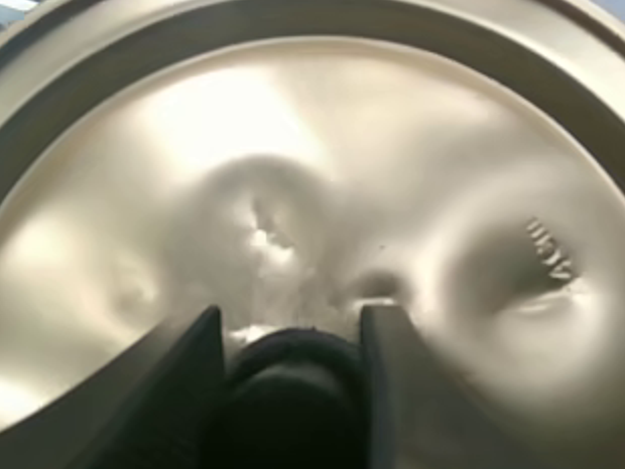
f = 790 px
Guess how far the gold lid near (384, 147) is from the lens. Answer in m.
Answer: It's roughly 0.151 metres from the lens.
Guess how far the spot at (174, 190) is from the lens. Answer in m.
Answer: It's roughly 0.156 metres from the lens.
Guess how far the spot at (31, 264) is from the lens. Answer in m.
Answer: It's roughly 0.160 metres from the lens.
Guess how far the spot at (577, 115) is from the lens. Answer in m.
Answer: It's roughly 0.143 metres from the lens.
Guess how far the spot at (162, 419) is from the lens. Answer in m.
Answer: It's roughly 0.101 metres from the lens.
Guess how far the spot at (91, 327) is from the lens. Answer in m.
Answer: It's roughly 0.158 metres from the lens.
